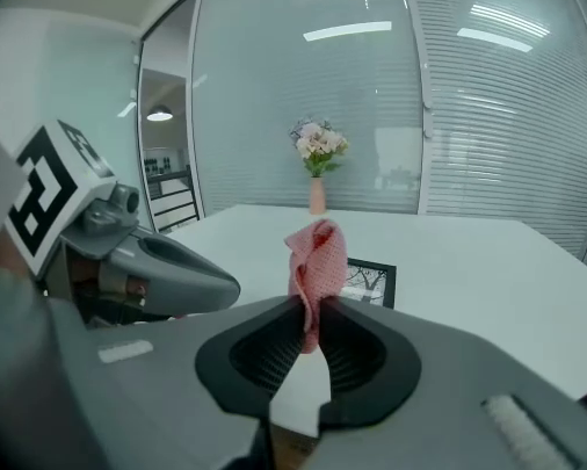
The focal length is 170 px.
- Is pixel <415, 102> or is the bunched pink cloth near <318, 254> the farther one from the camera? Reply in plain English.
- Between the bunched pink cloth near <318, 254> and pixel <415, 102>, the one that lies farther from the camera is pixel <415, 102>.
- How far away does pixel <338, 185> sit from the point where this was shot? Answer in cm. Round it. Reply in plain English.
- The distance between the lens and pixel <338, 185> is 61 centimetres.
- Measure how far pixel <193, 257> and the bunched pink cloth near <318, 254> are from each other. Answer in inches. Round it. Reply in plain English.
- The vector from pixel <193, 257> to the bunched pink cloth near <318, 254> has a length of 5 inches.
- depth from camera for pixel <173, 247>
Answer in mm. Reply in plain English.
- Looking through the camera, pixel <173, 247> is about 154 millimetres away.
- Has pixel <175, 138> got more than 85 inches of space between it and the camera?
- yes
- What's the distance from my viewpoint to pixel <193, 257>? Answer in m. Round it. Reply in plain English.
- The depth of pixel <193, 257> is 0.16 metres.
